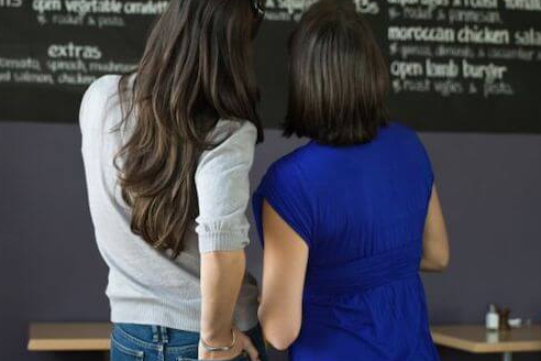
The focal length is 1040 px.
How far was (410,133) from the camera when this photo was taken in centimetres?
196

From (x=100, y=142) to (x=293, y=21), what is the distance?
2.34 meters

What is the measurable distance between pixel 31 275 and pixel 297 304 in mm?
2282

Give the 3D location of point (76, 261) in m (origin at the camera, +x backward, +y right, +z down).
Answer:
(-3.94, -0.74, 0.31)

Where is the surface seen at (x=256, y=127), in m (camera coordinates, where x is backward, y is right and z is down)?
(-1.95, -0.03, -0.10)

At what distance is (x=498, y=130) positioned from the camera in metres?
4.43

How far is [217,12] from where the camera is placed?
6.29 feet

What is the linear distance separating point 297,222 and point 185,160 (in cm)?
24

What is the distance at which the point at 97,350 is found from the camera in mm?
3887

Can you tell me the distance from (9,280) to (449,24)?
2.06m

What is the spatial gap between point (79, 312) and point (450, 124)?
1703 mm

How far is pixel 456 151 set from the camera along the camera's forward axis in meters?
4.37

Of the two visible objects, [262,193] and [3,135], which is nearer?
[262,193]

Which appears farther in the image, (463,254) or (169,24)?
(463,254)

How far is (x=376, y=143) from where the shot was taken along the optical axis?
6.19 feet

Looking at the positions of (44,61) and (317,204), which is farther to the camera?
(44,61)

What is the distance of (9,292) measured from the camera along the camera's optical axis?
12.7ft

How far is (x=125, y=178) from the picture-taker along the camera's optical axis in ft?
6.22

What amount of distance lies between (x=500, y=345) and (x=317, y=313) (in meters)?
1.96

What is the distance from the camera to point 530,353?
4.49 meters

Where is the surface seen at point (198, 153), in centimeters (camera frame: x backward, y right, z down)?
(-188, -13, -5)
